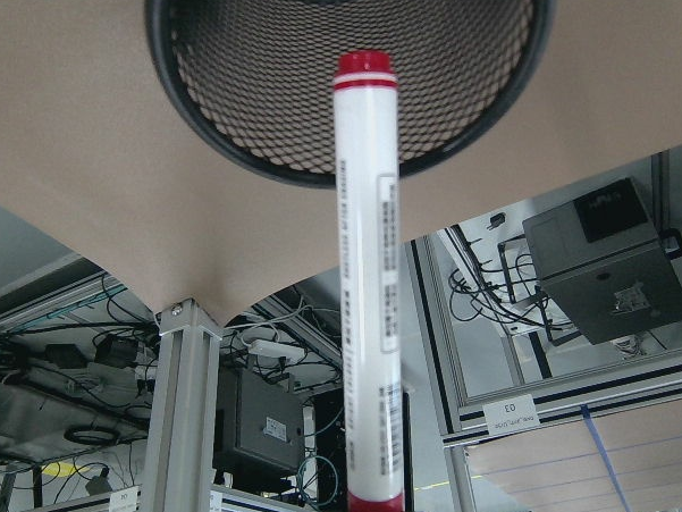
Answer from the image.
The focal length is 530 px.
<question>What's the z-distance of the red pen at (365, 290) from the camera? Measure in centimeters.</question>
<answer>13 centimetres</answer>
<question>Give the depth of point (488, 6) relative to the camera. Measure in centimeters.</question>
<answer>15 centimetres</answer>
<question>Is point (205, 153) at a shallower depth than point (659, 298)?</question>
<answer>Yes</answer>
<question>Is it point (636, 321) or point (311, 148) that's farther from the camera?</question>
<answer>Point (636, 321)</answer>
